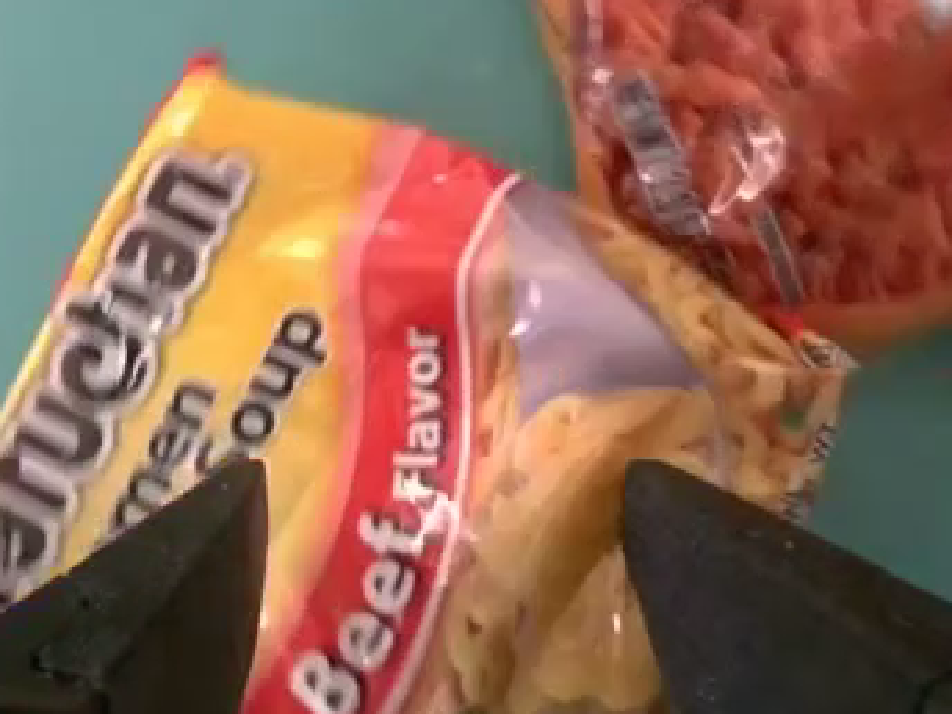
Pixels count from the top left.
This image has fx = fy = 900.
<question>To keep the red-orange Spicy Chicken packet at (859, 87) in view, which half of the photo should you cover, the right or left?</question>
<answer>left</answer>
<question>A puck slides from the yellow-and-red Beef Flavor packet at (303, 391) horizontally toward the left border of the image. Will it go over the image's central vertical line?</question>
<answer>no</answer>
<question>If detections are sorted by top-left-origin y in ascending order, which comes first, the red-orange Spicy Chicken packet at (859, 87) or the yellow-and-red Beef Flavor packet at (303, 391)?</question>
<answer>the red-orange Spicy Chicken packet</answer>
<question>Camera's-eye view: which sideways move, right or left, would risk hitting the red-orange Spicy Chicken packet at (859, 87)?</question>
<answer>right</answer>
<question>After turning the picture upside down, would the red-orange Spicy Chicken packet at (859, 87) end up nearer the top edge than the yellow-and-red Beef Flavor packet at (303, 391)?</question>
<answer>no</answer>
